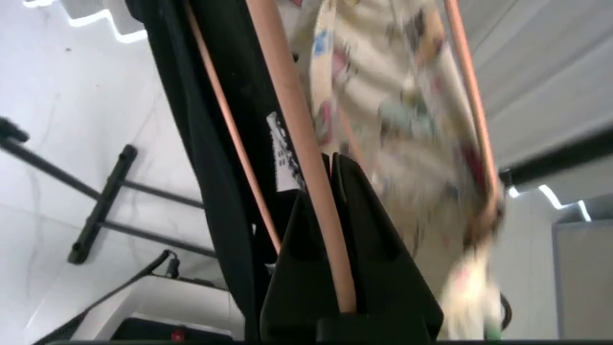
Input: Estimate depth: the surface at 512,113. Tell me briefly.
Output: About 95.1 cm from the camera.
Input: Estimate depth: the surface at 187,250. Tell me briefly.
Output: About 101.0 cm from the camera.
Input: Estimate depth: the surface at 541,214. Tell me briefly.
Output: About 130.8 cm from the camera.
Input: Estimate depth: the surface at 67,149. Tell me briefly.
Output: About 102.6 cm from the camera.
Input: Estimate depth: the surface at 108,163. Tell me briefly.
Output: About 104.1 cm from the camera.
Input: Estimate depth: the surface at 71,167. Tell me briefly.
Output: About 101.3 cm from the camera.
